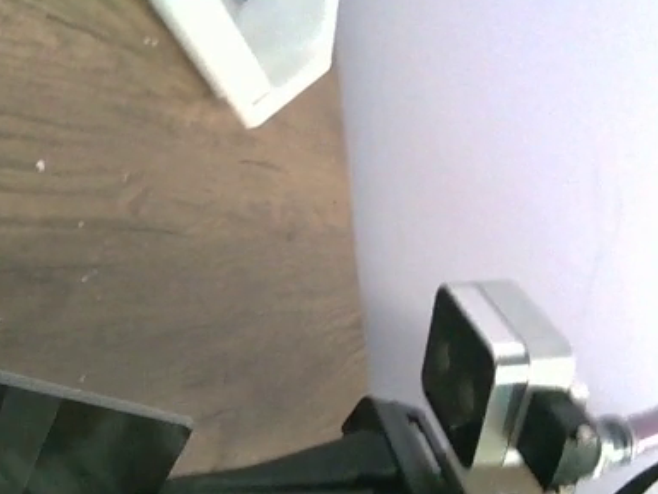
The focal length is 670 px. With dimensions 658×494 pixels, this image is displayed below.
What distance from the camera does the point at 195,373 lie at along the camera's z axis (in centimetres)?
40.9

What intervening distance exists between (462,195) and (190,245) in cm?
39.1

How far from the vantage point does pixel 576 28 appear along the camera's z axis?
0.698 m

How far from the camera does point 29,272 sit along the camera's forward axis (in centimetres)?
29.5

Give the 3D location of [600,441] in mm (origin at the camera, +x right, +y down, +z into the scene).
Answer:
(67, 48, 166)

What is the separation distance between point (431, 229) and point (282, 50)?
32.8 centimetres

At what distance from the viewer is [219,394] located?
432 mm

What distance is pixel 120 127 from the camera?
0.368 metres

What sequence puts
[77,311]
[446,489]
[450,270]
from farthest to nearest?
[450,270] → [77,311] → [446,489]

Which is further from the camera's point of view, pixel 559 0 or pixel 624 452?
pixel 559 0

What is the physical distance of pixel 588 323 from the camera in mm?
687

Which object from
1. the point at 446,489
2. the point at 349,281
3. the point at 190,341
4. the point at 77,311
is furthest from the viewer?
the point at 349,281

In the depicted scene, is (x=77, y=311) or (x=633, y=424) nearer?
(x=633, y=424)

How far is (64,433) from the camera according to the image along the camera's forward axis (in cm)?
15.9

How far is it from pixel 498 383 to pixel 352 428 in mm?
77

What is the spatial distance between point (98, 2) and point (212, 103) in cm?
11.7

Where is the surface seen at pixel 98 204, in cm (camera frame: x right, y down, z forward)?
(-12.0, -2.2, 34.4)

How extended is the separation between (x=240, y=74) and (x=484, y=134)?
372 mm

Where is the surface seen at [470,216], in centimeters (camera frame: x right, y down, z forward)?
(15.0, -3.2, 72.9)

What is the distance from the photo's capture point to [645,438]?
0.570 feet

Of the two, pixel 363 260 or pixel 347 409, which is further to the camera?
pixel 363 260

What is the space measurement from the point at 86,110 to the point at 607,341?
55.1 cm

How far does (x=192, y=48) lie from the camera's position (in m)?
0.412
